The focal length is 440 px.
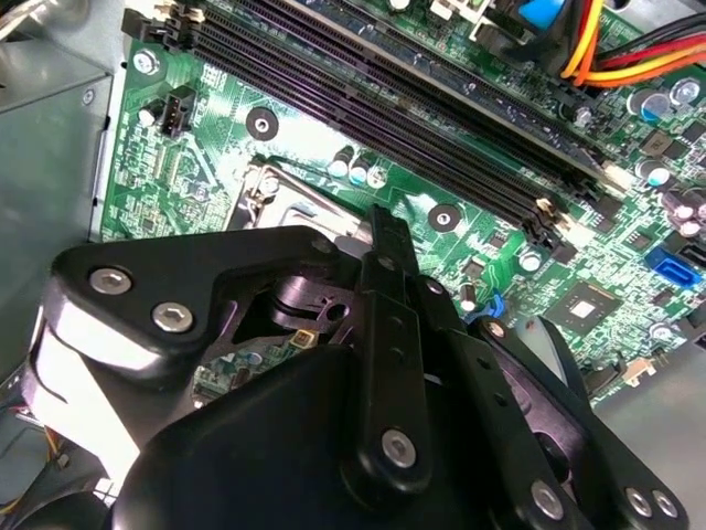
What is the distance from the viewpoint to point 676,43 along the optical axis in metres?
0.092

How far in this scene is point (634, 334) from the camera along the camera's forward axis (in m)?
0.185

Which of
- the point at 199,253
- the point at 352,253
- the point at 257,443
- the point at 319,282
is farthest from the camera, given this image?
the point at 352,253

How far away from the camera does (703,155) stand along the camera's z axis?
14.1cm

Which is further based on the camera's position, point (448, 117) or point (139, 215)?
point (139, 215)

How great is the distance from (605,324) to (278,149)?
0.499ft

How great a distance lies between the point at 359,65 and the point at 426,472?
117 mm

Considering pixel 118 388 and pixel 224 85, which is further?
pixel 224 85

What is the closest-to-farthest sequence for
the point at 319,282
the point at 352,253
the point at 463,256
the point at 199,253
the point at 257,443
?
the point at 257,443, the point at 199,253, the point at 319,282, the point at 352,253, the point at 463,256

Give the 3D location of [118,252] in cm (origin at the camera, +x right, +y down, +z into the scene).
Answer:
(-4.2, -0.2, 7.7)

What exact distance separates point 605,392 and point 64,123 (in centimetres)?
25.0

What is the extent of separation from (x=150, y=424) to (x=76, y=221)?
0.158 meters

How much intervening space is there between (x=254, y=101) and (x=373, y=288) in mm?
86

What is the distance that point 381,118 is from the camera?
0.471 feet

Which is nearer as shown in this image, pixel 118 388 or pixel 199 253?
pixel 118 388

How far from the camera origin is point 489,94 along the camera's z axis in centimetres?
12.9

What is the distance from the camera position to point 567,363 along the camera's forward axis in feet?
0.458

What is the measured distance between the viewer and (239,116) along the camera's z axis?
15.5cm

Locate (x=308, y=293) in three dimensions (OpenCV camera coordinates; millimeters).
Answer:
(-11, 8, 112)

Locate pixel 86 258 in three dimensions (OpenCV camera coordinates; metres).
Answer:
(-0.044, -0.001, 0.072)

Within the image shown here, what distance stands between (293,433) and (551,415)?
6.7cm

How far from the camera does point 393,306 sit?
9.9cm

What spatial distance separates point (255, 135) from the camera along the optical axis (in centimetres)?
15.8
